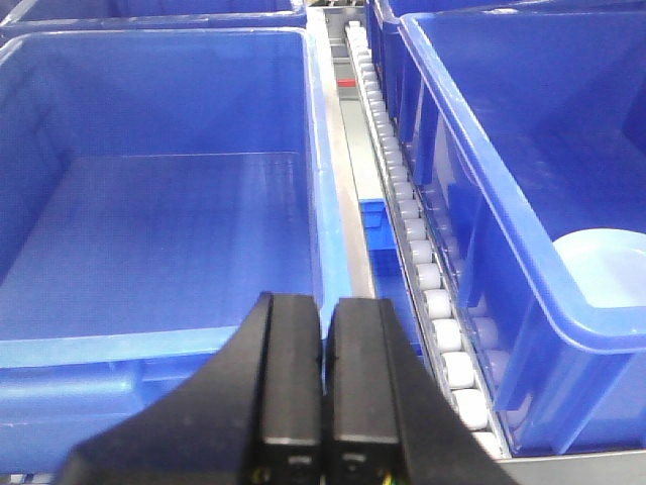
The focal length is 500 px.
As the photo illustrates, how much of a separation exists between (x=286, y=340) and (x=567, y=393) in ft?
0.853

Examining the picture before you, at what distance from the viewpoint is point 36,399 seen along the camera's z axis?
245 millimetres

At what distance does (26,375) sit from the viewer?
241mm

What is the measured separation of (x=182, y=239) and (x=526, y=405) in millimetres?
353

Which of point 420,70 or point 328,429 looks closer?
point 328,429

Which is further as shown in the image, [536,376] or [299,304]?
[536,376]

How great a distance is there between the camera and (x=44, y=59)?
1.795 feet

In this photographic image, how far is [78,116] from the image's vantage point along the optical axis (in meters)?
0.595

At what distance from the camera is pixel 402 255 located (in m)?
0.545

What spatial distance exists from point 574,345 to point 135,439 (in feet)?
0.787

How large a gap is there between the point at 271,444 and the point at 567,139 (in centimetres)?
71.5

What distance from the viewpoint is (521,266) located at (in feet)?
0.947

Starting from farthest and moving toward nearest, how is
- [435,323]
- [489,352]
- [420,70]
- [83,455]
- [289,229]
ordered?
1. [289,229]
2. [420,70]
3. [435,323]
4. [489,352]
5. [83,455]

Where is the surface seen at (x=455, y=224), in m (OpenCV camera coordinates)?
(0.137, 0.004, 0.471)

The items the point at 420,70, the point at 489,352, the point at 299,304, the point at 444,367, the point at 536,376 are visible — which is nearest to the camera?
the point at 299,304

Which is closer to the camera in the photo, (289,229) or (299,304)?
(299,304)

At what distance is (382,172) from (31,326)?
0.439 metres

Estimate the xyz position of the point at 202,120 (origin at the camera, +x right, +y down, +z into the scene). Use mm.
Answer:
(-133, -122, 610)

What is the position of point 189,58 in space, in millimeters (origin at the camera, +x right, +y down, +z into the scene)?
(-137, -183, 564)

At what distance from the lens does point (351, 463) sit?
79 mm

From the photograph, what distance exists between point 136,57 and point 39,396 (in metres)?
0.419

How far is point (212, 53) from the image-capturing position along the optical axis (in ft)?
1.844

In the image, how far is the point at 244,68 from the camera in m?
0.573
